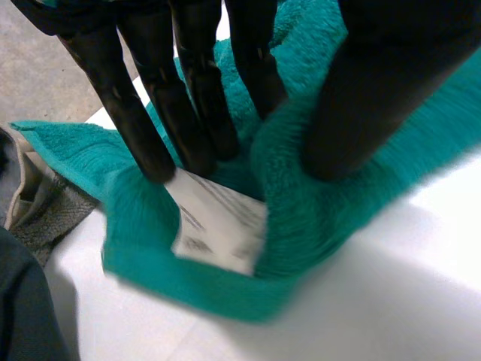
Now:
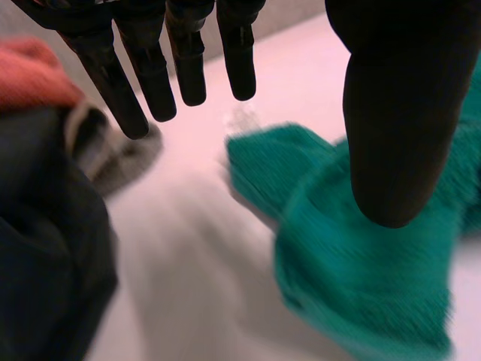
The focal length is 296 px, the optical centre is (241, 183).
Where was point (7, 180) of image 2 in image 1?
out of view
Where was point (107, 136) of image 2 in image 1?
[22, 159]
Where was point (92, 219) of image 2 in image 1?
[8, 285]
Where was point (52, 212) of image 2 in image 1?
out of view
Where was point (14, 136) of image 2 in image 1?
out of view
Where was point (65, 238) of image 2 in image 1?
out of view
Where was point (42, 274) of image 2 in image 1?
out of view
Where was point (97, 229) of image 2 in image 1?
[18, 297]
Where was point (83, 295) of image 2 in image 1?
out of view
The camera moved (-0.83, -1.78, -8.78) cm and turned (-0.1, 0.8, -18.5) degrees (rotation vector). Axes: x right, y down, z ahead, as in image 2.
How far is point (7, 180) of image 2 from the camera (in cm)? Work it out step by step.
In image 1: out of view, so can't triangulate
Depth by eye ≈ 16.7 cm
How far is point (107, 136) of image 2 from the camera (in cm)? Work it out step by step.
In image 1: (22, 159)
Lens distortion: small
With the camera's turn undone = (22, 159) rotated by (0.1, -0.8, 18.5) degrees = (35, 89)
Shift in x = 35 - 107 = -72 px
Pixels from centre = 35 - 241 = -206 px
Depth = (focal length · move right - pixels from centre · move ahead) / shift = (296 · (-0.83) - (-206) · (-8.78)) / (-72) = (-245.68 - 1808.68) / (-72) = -2054.36 / (-72) = 28.5 cm
